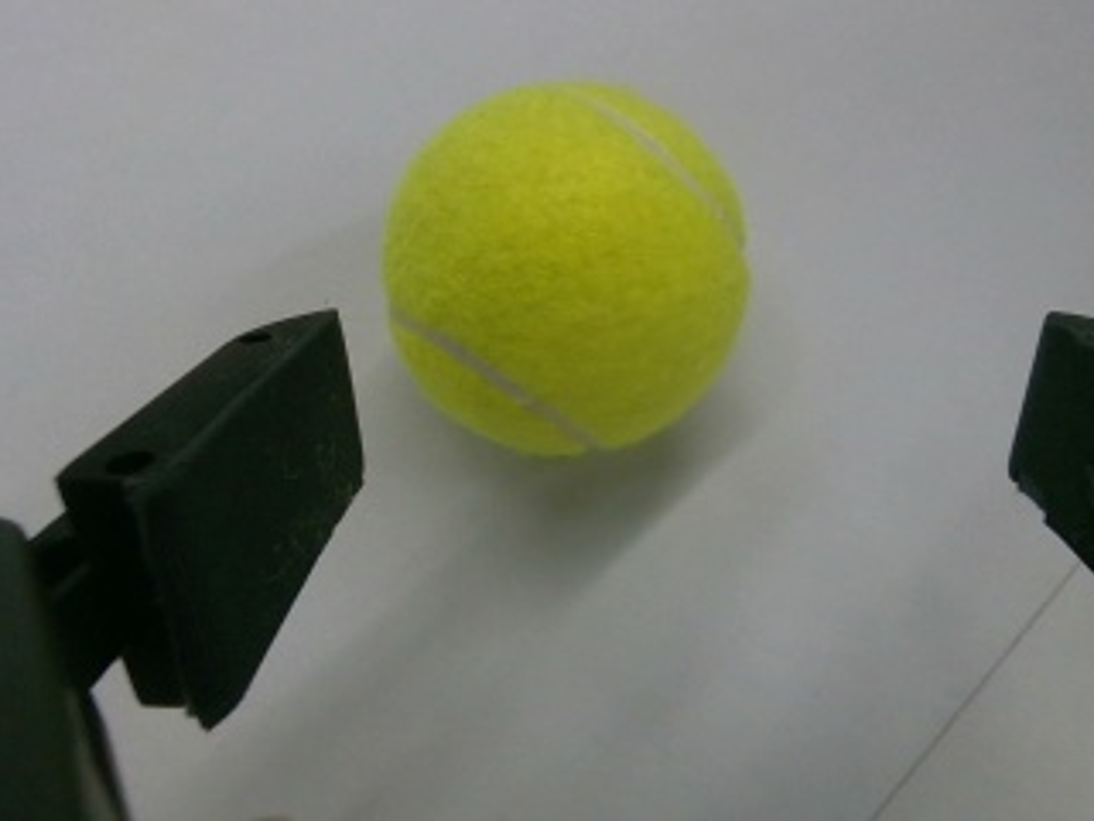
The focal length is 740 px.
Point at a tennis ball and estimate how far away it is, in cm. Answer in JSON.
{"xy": [565, 278], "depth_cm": 10.6}
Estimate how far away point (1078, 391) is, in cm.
8.5
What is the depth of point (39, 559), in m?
0.061
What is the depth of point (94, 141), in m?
0.177
